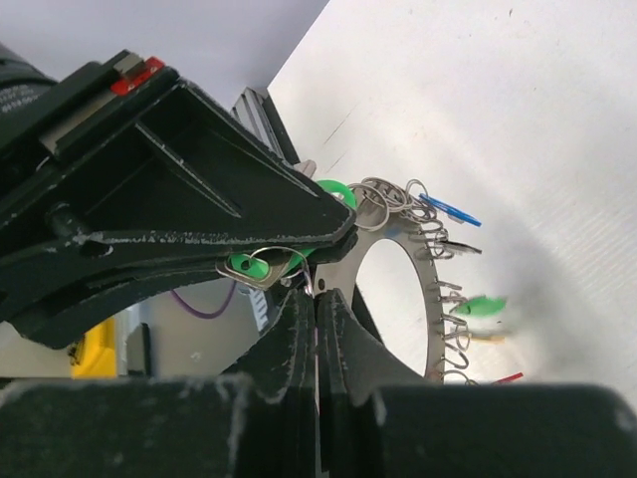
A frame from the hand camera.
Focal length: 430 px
| distance camera to pixel [578, 248] (mm) | 297 |
| pixel [508, 362] depth (from camera) (mm) | 309 |
| pixel [327, 162]-to-pixel [94, 37] depth gap (mm) | 90 |
| depth to pixel [155, 104] (mm) | 145 |
| pixel [105, 389] range from camera (mm) | 32 |
| depth at pixel [229, 82] (mm) | 732 |
| point-to-point distance pixel [508, 362]–pixel [578, 248] (mm) | 95 |
